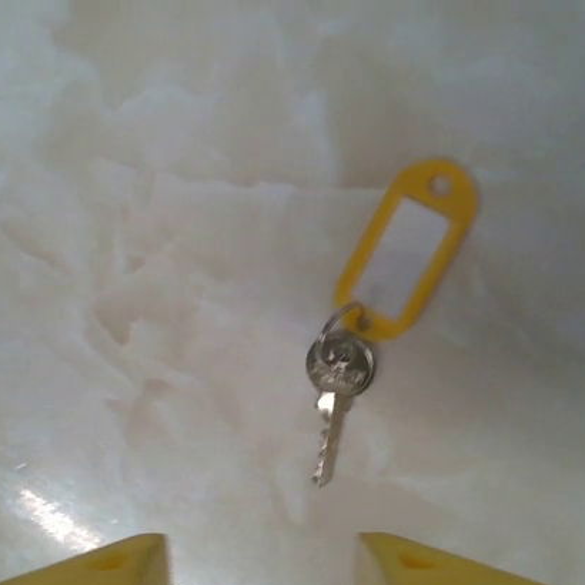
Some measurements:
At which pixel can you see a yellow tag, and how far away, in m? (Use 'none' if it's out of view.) (403,254), 0.146 m
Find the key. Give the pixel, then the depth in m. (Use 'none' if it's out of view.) (328,407), 0.152 m
